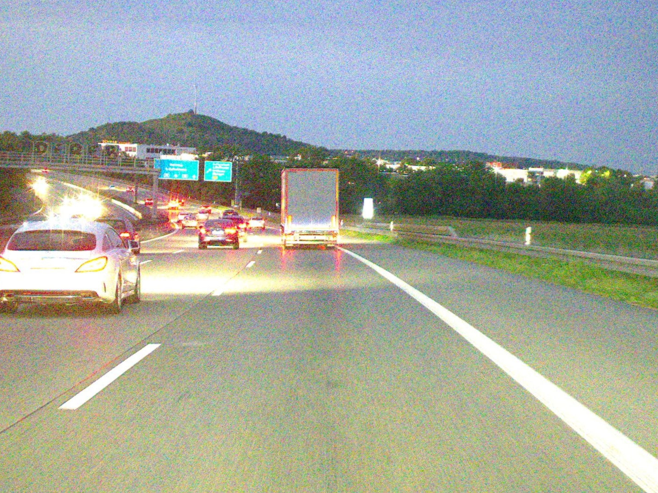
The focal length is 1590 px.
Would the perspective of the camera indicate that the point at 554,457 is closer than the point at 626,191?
Yes

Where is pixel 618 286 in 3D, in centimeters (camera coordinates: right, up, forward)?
(574, -80, 3139)

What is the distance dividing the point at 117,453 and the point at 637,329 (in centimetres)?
1262

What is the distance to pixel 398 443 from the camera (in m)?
10.6

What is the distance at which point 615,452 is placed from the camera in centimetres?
1031

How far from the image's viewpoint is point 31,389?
14.1 meters

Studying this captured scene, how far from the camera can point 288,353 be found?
696 inches

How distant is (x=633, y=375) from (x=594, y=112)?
666 inches

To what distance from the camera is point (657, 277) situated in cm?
3214

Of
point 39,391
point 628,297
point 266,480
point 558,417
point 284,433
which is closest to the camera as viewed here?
point 266,480

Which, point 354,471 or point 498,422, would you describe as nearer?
point 354,471

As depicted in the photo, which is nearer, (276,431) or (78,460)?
(78,460)

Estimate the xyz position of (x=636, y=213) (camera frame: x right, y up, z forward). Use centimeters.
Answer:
(612, 66, 3151)

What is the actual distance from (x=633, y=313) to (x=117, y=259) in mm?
8252

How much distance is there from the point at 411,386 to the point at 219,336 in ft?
20.1

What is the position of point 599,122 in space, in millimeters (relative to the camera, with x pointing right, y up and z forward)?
(5408, 2470, 31682)

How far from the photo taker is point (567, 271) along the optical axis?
38.3 metres

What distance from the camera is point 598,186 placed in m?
31.8

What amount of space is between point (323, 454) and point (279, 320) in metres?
13.2

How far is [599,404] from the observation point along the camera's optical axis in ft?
42.3

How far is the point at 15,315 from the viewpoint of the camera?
23820mm

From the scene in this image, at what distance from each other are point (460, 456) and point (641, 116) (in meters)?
22.5

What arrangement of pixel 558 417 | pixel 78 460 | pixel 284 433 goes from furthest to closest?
1. pixel 558 417
2. pixel 284 433
3. pixel 78 460
